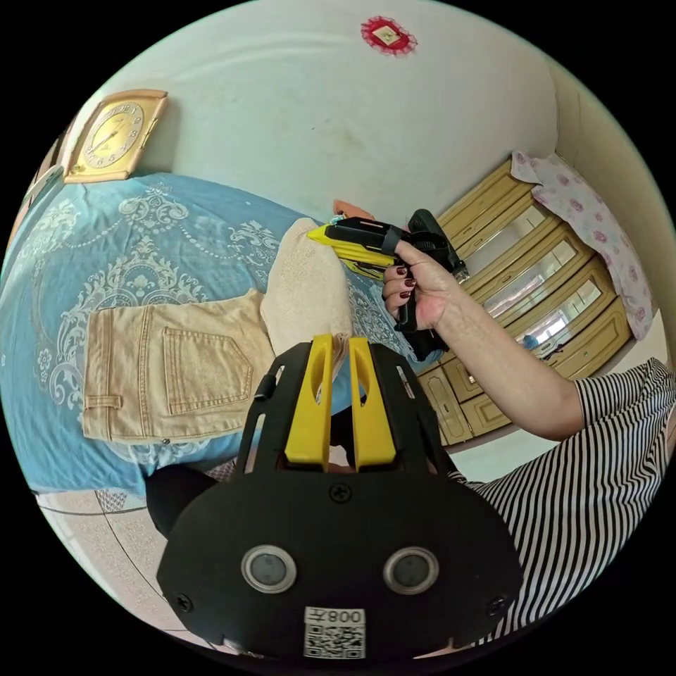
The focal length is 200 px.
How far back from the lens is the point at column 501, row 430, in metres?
1.719 metres

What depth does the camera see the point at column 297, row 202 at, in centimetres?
123.9 centimetres

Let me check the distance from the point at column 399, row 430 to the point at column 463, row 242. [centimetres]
244.2 centimetres

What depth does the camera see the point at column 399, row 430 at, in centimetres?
6.9 centimetres

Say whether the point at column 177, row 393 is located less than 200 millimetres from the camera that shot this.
nope

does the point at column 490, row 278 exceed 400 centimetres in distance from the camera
nope

